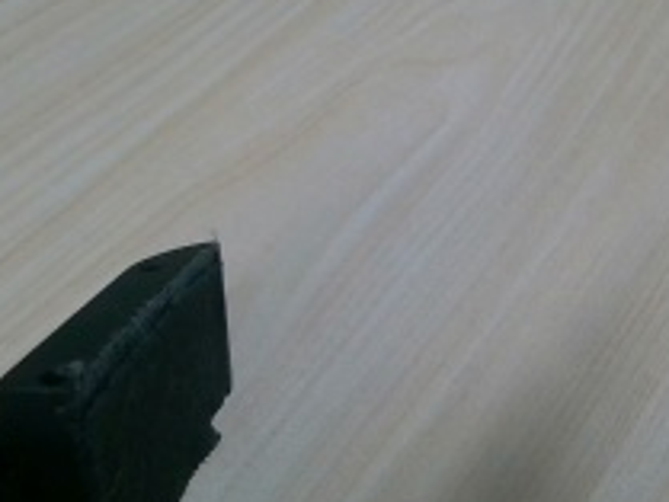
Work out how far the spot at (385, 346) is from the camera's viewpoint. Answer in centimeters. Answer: About 16.0 cm
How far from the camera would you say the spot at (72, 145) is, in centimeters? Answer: About 19.8 cm
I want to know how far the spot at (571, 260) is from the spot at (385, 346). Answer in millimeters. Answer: About 50 mm
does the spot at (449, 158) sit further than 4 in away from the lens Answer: Yes
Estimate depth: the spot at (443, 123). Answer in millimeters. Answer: About 190 mm
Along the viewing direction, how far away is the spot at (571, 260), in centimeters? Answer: About 16.5 cm
